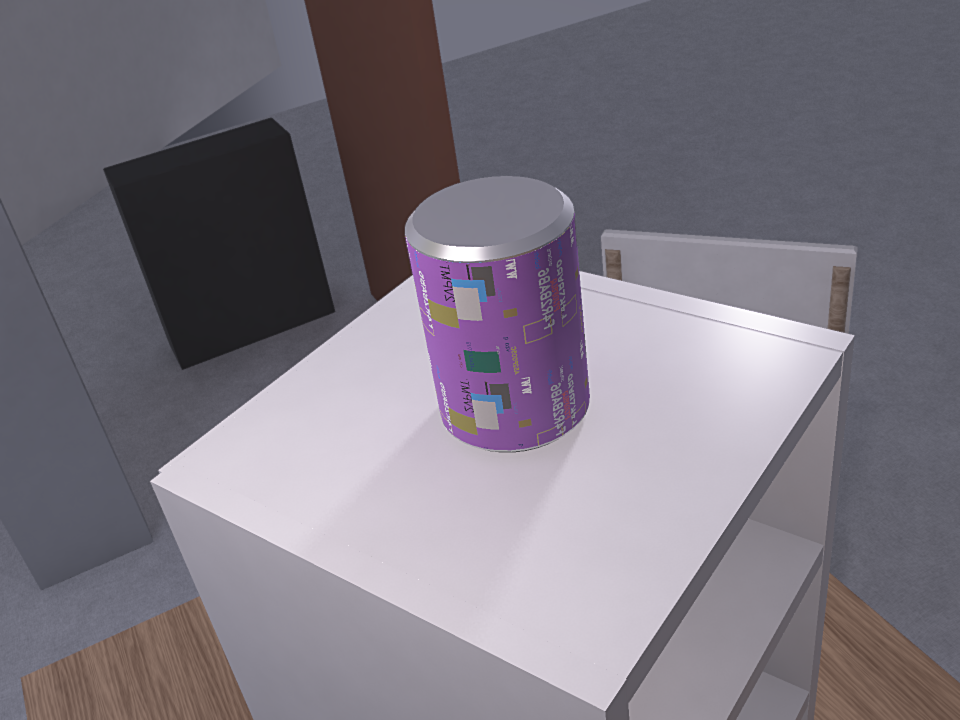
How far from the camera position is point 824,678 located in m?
0.984

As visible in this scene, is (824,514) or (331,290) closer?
(824,514)

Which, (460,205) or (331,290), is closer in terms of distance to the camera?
(460,205)

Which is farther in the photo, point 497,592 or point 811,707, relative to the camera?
point 811,707

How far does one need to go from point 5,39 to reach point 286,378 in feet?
12.978

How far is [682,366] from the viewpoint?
498 millimetres

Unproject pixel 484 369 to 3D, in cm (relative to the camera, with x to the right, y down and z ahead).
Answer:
(0.2, 0.4, 42.9)

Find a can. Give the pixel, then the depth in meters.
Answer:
[502, 310], 0.411 meters

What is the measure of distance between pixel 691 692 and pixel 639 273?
1285 mm

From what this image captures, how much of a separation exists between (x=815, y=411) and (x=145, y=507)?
238.3 centimetres

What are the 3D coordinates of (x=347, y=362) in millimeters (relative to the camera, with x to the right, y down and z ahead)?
(-73, 1, 540)

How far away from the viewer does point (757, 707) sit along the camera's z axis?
2.109ft

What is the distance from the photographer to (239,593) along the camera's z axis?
1.602 ft

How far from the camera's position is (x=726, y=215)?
11.366 feet

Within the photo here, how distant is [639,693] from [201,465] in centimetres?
25.0

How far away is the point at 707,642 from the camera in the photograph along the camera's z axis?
525mm

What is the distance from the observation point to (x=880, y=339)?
276.5cm

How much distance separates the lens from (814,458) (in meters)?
0.538
